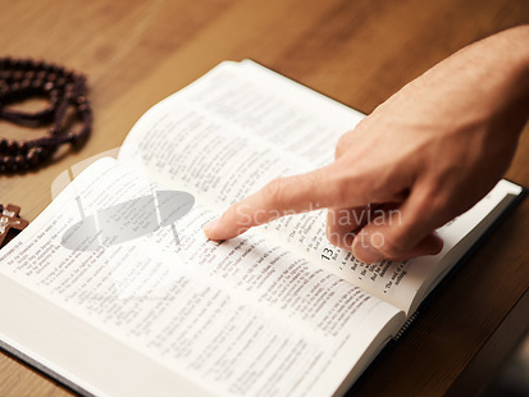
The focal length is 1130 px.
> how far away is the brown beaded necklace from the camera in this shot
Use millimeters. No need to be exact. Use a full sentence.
The depth of the brown beaded necklace is 690 mm.
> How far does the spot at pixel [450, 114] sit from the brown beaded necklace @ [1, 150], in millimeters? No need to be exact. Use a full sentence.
The direct distance between the brown beaded necklace @ [1, 150] and the spot at pixel [450, 114] works out to 280 mm.
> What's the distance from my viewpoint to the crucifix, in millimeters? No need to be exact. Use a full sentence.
The distance from the camera to the crucifix comes out to 634 mm.
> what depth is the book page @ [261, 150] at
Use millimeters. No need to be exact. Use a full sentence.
The book page @ [261, 150] is at a depth of 664 mm.
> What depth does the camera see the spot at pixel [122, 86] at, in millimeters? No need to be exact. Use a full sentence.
Along the camera's viewing axis, the spot at pixel [122, 86] is 729 mm out.
